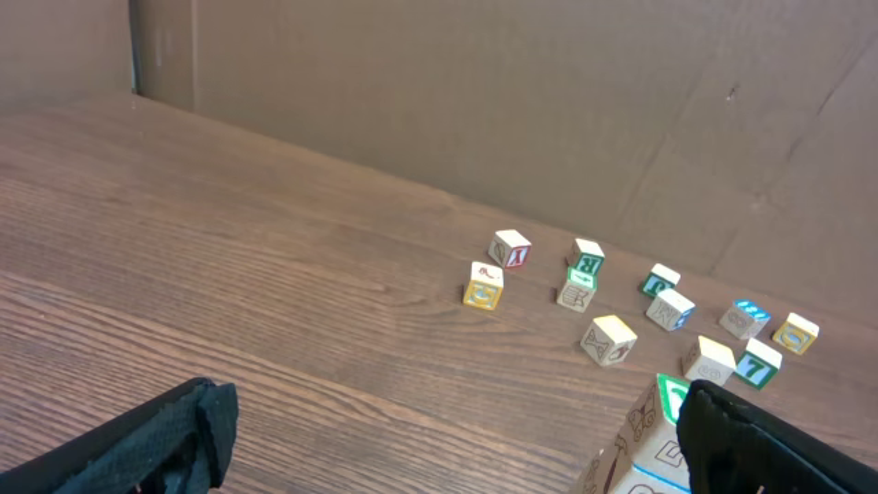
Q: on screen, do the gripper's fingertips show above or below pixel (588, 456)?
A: above
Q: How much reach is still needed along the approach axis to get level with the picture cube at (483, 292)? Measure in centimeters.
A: approximately 27.5 centimeters
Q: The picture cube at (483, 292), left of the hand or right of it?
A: right
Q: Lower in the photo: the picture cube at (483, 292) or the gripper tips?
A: the gripper tips
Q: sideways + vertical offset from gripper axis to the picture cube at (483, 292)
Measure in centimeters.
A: right: 3.9 centimeters / down: 14.3 centimeters
